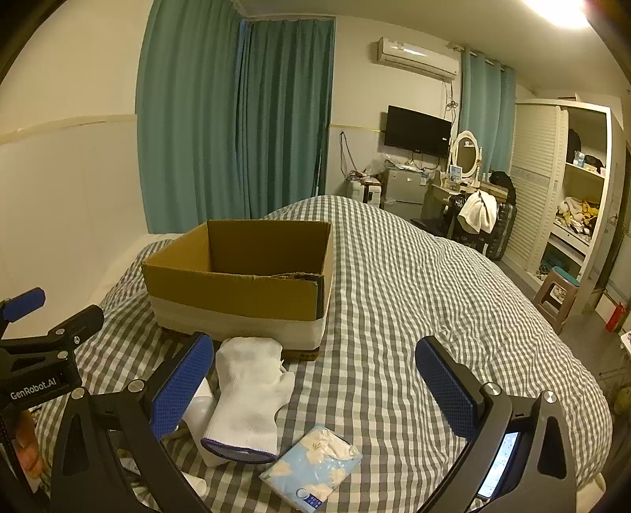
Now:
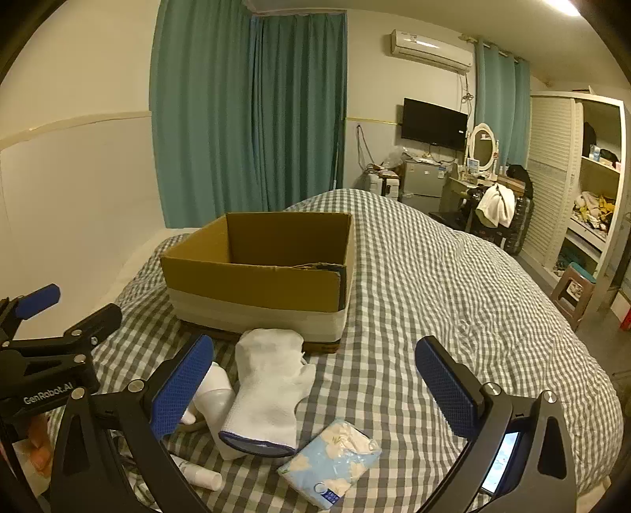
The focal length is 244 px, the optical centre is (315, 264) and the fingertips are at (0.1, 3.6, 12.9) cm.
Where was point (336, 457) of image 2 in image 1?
[316, 463]
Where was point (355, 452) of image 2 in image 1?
[336, 458]
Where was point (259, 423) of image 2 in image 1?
[240, 430]
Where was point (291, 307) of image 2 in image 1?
[270, 316]
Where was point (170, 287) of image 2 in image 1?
[151, 294]
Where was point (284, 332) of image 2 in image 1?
[262, 340]
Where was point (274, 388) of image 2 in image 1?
[254, 396]
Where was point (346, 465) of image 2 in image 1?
[327, 471]
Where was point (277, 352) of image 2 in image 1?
[256, 361]
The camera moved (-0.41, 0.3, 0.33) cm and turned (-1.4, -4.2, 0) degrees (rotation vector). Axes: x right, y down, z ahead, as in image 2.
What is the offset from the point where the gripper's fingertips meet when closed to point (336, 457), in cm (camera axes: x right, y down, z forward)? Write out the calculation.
In image 1: (316, 463)
Lens distortion: too large to triangulate
Depth ≈ 14.7 cm
Right of the camera ≈ 1.6 cm
Down from the camera ≈ 15.2 cm
From the fingertips = (right, down, depth) − fingertips = (1.6, 15.2, 14.7) − (0.1, 3.6, 12.9) = (1.5, 11.6, 1.8) cm
Is that point where the fingertips would close? no
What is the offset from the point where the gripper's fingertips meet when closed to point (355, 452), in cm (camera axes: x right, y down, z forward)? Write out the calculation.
In image 1: (336, 458)
Lens distortion: too large to triangulate
Depth ≈ 15.2 cm
Right of the camera ≈ 3.3 cm
Down from the camera ≈ 15.2 cm
From the fingertips = (right, down, depth) − fingertips = (3.3, 15.2, 15.2) − (0.1, 3.6, 12.9) = (3.2, 11.6, 2.3) cm
Is that point where the fingertips would close? no
